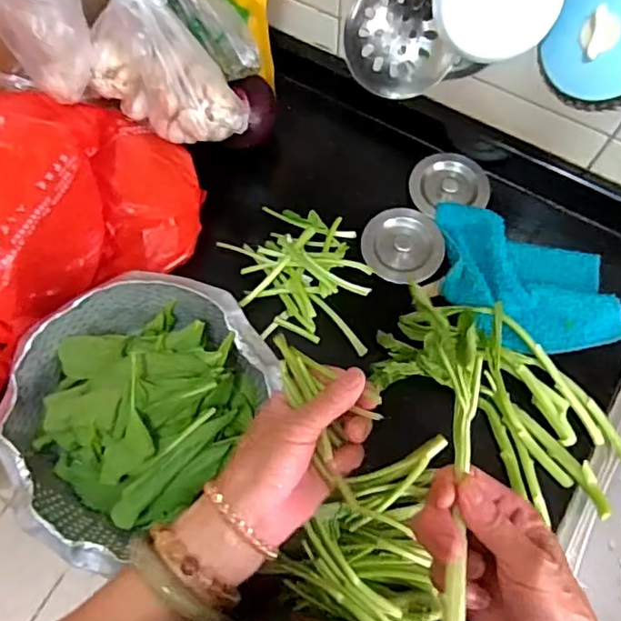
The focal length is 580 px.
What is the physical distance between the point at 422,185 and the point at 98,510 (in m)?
0.47

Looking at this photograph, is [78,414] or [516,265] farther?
[516,265]

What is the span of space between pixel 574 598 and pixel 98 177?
19.81 inches

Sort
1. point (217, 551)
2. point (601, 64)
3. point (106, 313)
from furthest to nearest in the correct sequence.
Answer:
point (106, 313) > point (217, 551) > point (601, 64)

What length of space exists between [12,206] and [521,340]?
0.48 metres

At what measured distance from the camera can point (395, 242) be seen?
627 millimetres

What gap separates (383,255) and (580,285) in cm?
21.0

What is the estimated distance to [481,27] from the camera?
0.32 meters

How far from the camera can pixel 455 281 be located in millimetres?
612

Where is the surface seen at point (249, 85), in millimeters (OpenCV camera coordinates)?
(-65, -240, 613)

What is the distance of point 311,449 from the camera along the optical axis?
14.95 inches

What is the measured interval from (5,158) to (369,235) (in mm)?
358

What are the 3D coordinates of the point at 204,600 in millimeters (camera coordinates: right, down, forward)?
(-64, 176, 349)

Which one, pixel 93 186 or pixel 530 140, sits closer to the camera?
pixel 93 186

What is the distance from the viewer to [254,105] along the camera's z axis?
2.055 feet

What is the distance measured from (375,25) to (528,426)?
1.281ft

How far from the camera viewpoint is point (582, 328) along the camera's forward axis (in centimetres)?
59.7

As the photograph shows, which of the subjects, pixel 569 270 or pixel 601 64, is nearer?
pixel 601 64

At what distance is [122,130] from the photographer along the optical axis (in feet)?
1.89

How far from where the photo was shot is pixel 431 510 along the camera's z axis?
0.35 metres

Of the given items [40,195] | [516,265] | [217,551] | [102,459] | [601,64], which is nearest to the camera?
[601,64]

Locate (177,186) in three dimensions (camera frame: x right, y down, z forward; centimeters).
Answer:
(-13.3, -12.4, 57.4)

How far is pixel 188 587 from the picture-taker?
1.133 ft
